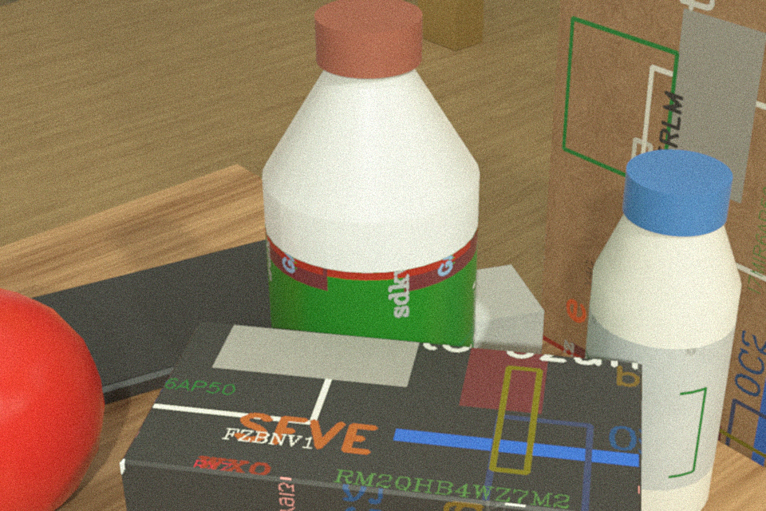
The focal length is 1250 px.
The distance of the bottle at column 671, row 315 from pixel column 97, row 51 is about 2.88 m.
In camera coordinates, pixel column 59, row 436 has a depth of 0.37 m.
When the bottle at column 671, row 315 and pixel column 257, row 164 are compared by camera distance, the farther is pixel column 257, row 164.
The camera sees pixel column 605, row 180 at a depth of 0.78 m.
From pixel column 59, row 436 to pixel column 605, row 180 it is 0.49 m.
